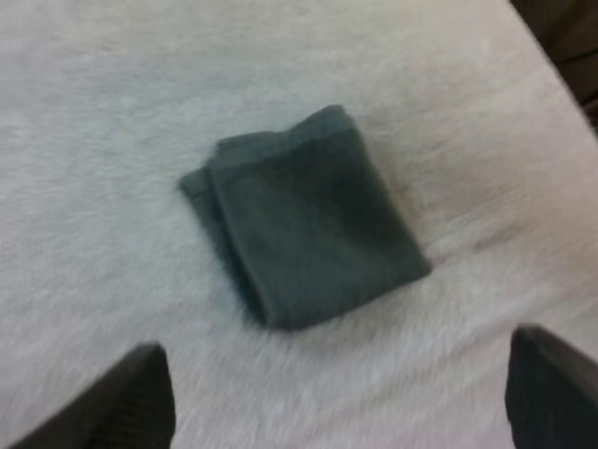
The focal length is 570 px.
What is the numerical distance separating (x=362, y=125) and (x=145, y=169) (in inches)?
8.02

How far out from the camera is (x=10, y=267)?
13.02 inches

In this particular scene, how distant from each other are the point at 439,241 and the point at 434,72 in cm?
20.3

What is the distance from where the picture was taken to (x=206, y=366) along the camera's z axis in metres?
0.354

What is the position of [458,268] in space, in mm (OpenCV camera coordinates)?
(125, 29, 484)

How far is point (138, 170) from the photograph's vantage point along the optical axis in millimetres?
394

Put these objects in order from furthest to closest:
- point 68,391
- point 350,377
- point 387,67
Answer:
point 387,67, point 350,377, point 68,391

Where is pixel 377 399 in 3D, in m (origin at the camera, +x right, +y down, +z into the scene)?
(0.047, 0.114, 0.396)

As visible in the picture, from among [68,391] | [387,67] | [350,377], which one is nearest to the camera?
[68,391]

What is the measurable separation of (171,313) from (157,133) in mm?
137

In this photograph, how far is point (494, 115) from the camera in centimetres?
60.4

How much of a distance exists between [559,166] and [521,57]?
15.0 cm

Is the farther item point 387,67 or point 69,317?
point 387,67

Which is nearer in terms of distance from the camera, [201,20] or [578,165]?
[201,20]

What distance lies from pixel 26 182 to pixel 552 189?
0.486 metres

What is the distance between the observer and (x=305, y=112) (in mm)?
487

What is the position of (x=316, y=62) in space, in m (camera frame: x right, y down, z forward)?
(0.005, -0.157, 0.521)

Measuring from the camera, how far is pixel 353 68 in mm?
540

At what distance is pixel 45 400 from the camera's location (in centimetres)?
30.8

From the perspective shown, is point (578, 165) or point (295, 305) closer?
point (295, 305)

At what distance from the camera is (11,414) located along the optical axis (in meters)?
0.298

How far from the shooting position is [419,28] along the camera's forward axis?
61.4 cm

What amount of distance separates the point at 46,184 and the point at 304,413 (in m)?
0.219
